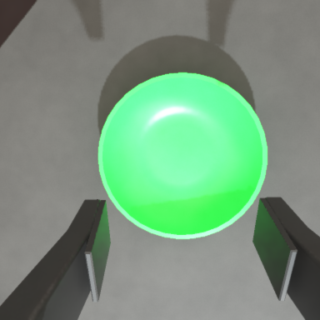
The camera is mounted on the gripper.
Q1. What's the depth of the surface at [284, 88] in this frame, in cm? Number only.
A1. 21.5

Q2. Between the bowl at [182, 156] and the surface at [261, 161], what's the distance, in cm? Number only.
A2. 5.9

Q3. distance the surface at [304, 131] and the surface at [146, 151]
Measure in cm. Number only.
A3. 12.2

Q4. Tell me the distance between the camera and the surface at [146, 151]. Measure in cm. Number only.
A4. 22.8

Q5. Looking at this photo, what's the depth of the bowl at [182, 156], in cm? Number only.
A5. 22.6

Q6. From the camera, how far is the surface at [291, 138], in cm? Number only.
A6. 22.1

